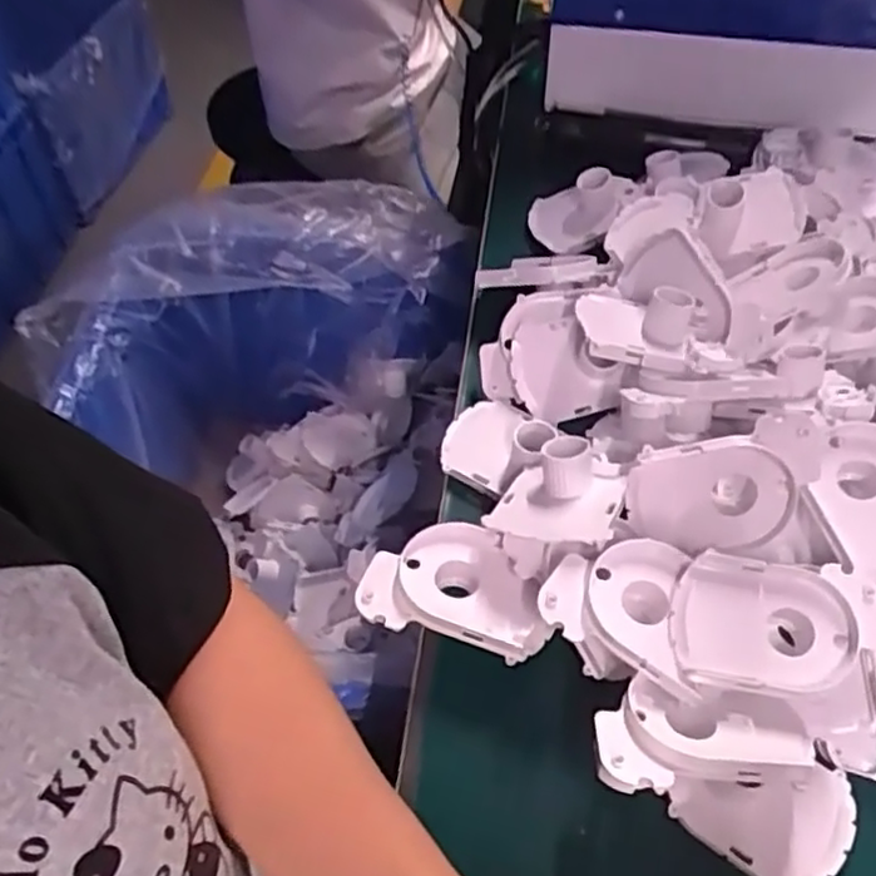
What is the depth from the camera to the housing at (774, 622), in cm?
39.6
